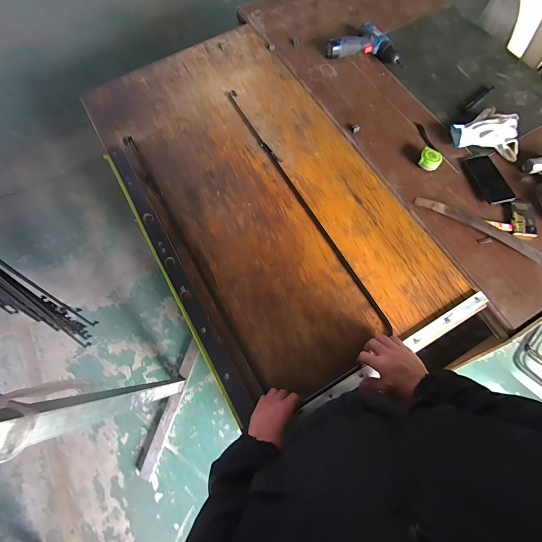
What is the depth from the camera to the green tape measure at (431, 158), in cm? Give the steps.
Edge pixels: (420, 152), (441, 163)
Physical size across the line of sight ≈ 6.6 cm
Size in pixels = √((441 − 420)² + (163 − 152)²) = 24 px
Focal length ≈ 290 px
Distance from the camera = focal length × physical size ÷ size in pixels = 290 × 6.6 ÷ 24 = 79.8 cm
